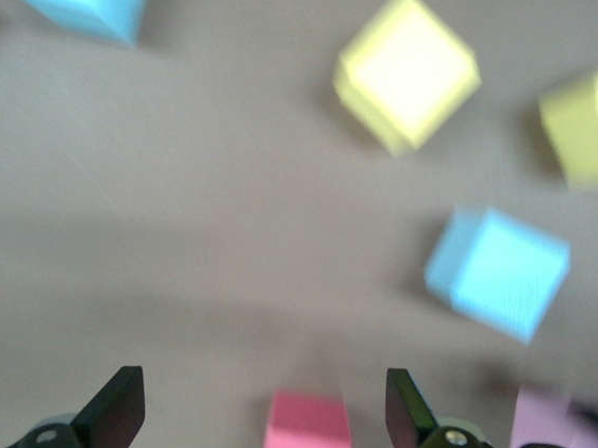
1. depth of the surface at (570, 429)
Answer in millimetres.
297
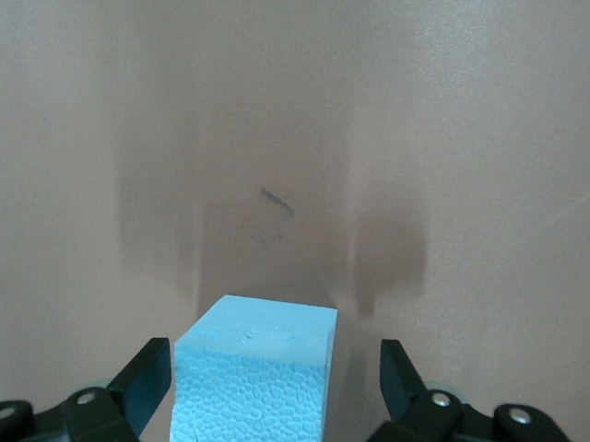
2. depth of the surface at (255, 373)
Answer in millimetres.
127
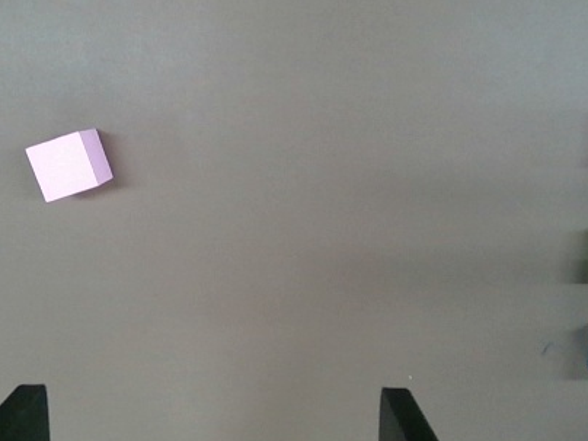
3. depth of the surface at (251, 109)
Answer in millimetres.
622
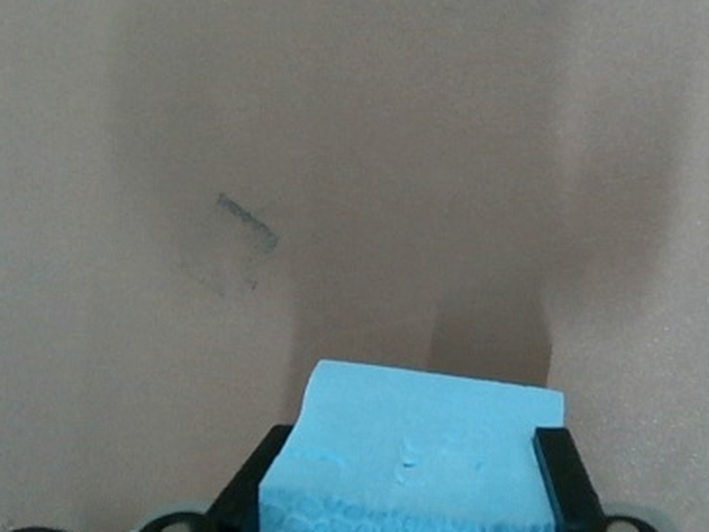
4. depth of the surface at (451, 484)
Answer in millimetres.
135
